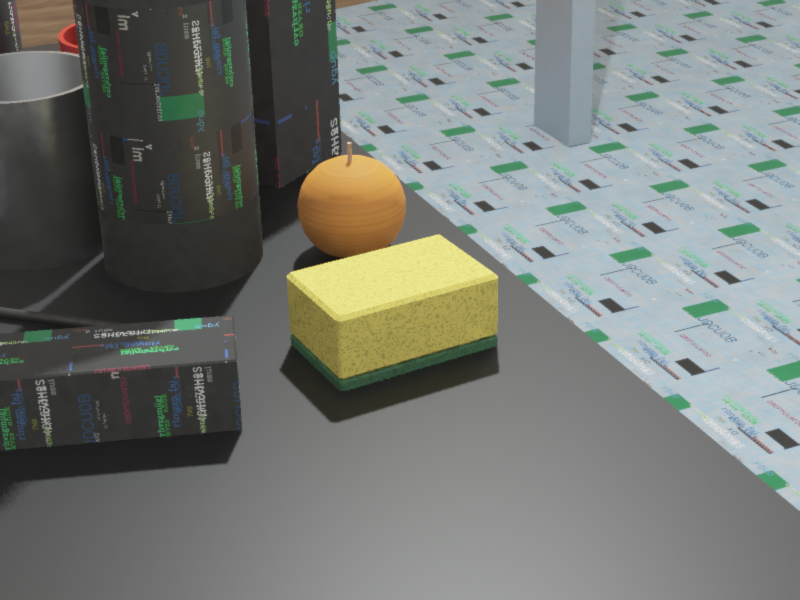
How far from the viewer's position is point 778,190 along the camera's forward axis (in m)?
3.045

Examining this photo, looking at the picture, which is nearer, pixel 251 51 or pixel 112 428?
pixel 112 428

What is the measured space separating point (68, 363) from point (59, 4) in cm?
323.8

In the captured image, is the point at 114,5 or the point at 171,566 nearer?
the point at 171,566

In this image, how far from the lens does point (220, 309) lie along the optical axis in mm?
805

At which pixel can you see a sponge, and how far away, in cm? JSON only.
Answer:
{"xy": [392, 311], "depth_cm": 72.1}

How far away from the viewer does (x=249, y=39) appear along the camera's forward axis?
0.910 metres

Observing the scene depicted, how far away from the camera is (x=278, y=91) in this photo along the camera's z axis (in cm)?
92.1

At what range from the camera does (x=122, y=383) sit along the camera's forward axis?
2.228ft

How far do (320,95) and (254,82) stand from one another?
55mm

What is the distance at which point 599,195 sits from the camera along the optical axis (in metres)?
3.044

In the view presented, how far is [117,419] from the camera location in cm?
68.7

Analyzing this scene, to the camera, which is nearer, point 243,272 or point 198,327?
point 198,327

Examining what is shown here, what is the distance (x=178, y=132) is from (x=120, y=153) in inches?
1.35

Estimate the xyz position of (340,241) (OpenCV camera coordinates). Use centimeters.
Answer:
(-3.2, -3.1, 83.0)

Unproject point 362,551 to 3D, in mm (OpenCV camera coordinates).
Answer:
(-15, 100, 615)

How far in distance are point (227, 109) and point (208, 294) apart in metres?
0.100

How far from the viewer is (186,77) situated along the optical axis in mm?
773
